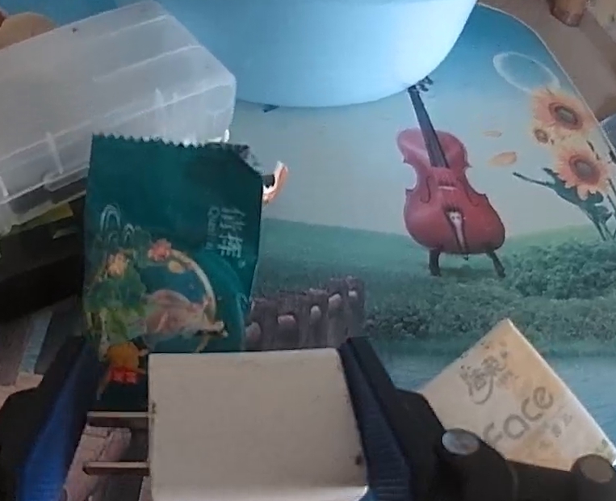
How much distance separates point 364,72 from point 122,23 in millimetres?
103

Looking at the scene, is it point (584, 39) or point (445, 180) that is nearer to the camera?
point (445, 180)

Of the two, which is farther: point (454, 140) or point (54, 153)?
point (454, 140)

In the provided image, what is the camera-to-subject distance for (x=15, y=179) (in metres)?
0.125

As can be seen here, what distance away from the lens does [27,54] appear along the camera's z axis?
0.468ft

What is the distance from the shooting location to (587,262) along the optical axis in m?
0.196

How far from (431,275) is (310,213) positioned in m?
0.053

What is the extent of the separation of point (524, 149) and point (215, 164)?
0.567 ft

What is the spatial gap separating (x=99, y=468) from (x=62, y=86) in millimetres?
119

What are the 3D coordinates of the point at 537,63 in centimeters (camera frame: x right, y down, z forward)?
(16.2, -12.2, 29.7)

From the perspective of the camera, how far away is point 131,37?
0.155 meters

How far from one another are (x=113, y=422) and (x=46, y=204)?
7.1cm

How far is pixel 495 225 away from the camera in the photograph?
0.202 meters

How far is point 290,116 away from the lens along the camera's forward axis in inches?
9.04

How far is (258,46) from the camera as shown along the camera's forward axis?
184mm

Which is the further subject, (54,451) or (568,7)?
(568,7)

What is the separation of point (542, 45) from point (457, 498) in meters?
0.344

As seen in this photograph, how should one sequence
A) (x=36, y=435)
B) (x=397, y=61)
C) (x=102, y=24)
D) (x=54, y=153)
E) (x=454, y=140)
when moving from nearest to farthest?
(x=36, y=435) → (x=54, y=153) → (x=102, y=24) → (x=397, y=61) → (x=454, y=140)

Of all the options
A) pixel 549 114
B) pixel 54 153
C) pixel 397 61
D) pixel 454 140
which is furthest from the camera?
pixel 549 114

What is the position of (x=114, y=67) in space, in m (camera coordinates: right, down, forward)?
(-0.062, -0.060, 0.145)

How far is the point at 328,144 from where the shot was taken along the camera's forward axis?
0.221 metres

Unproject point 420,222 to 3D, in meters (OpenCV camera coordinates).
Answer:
(0.046, -0.011, 0.199)

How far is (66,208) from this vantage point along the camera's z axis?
14.8 cm
